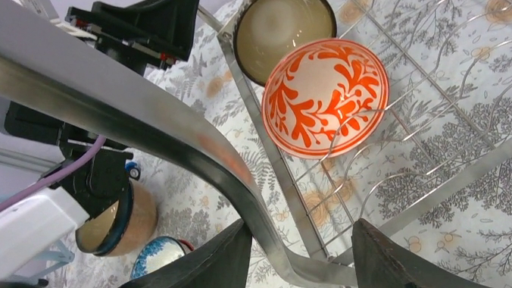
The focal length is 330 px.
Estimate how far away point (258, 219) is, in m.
0.12
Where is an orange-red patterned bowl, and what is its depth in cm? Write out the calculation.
Position in the image: (327, 83)
Edges: (263, 98), (388, 98)
Size in the image = 388 − 263 = 125 px
Actual size ≈ 11.4 cm
Distance from the camera = focal length × actual size / size in the image = 330 × 11.4 / 125 = 30.1 cm
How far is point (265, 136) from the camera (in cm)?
45.0
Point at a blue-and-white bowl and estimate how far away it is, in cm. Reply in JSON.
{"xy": [164, 250], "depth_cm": 41.8}
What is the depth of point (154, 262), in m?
0.43
